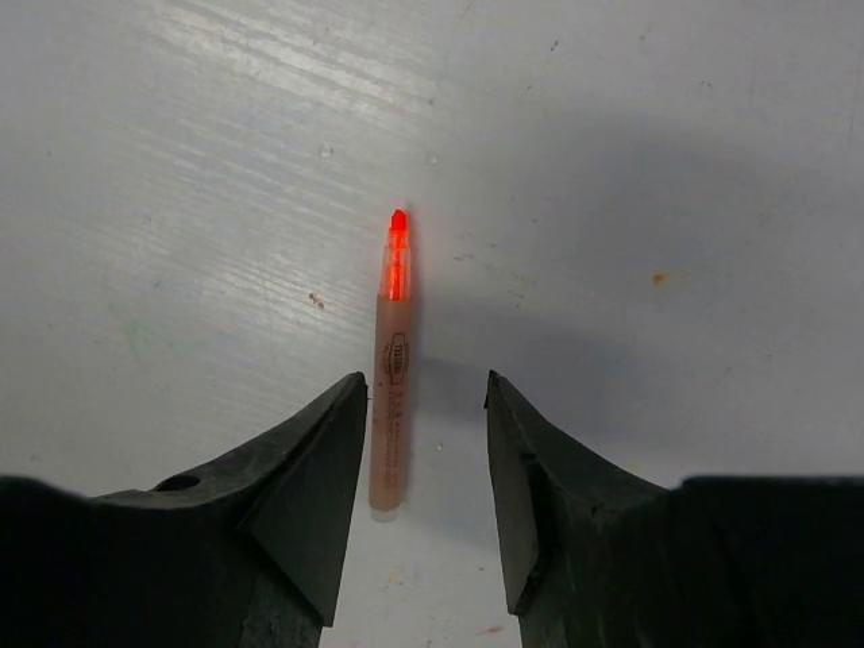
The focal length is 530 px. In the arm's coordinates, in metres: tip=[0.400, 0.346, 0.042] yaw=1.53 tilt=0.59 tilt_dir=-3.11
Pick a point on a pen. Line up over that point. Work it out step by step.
Pen: at (394, 296)
Spot straight below the gripper: (430, 356)
Error right in the picture ≈ -0.010 m
Error up in the picture ≈ 0.022 m
Picture right, in the arm's axes = (cos(yaw), sin(yaw)) = (cos(1.53), sin(1.53)) = (0.041, 0.999)
Picture up, in the arm's axes = (-sin(yaw), cos(yaw)) = (-0.999, 0.041)
Move = error right * picture right + error up * picture up = -0.010 * (0.041, 0.999) + 0.022 * (-0.999, 0.041) = (-0.022, -0.009) m
Target = tip + move = (0.400, 0.346) + (-0.022, -0.009) = (0.378, 0.337) m
Length of the move = sqrt((-0.022)^2 + (-0.009)^2) = 0.024 m
Lined up before moving (within 0.02 m)? 0.024 >= 0.02, so no
